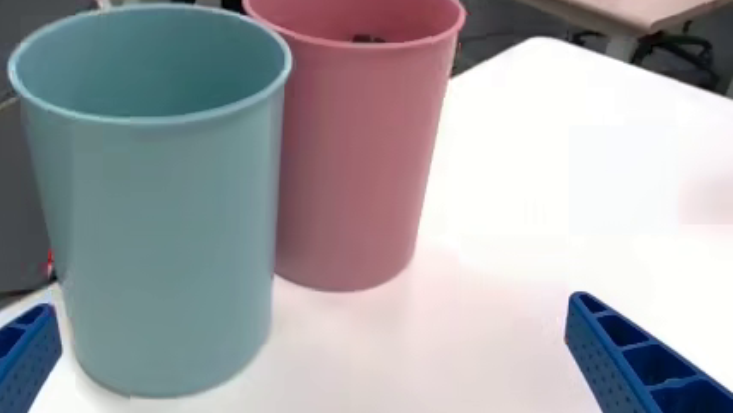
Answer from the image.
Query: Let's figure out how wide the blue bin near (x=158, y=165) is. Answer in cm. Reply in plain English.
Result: The span of the blue bin near (x=158, y=165) from edge to edge is 14.2 cm.
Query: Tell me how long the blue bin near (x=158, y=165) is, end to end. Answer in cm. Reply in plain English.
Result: The maximum extent of the blue bin near (x=158, y=165) is roughly 26.3 cm.
